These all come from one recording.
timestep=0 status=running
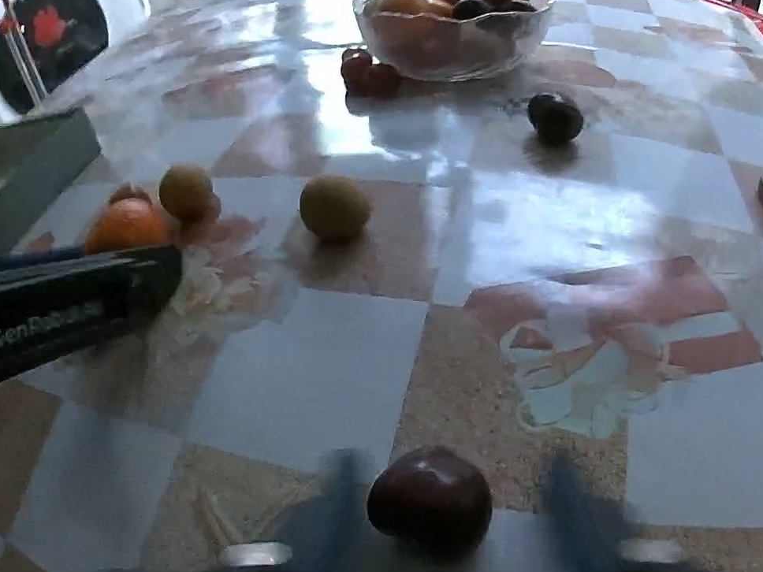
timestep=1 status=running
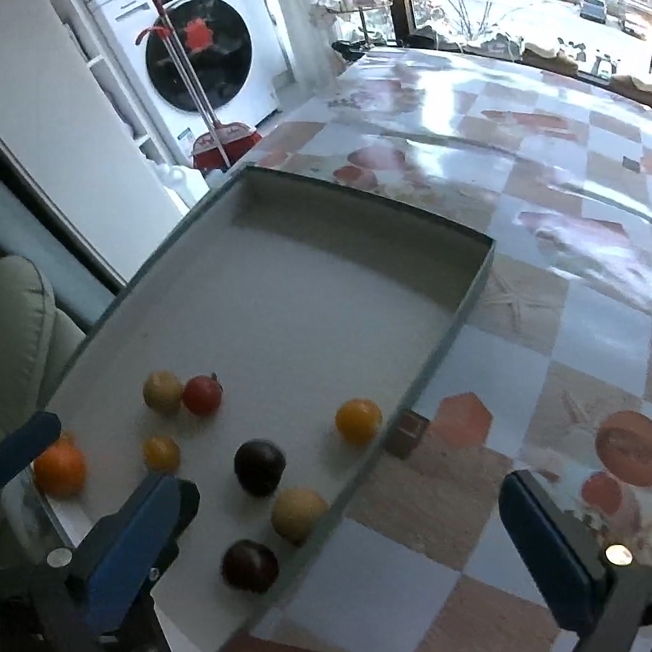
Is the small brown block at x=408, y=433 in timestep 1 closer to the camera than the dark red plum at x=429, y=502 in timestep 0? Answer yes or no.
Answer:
No
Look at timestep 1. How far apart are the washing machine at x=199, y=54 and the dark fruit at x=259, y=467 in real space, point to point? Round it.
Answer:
146 cm
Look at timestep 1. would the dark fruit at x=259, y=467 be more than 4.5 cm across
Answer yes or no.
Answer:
No
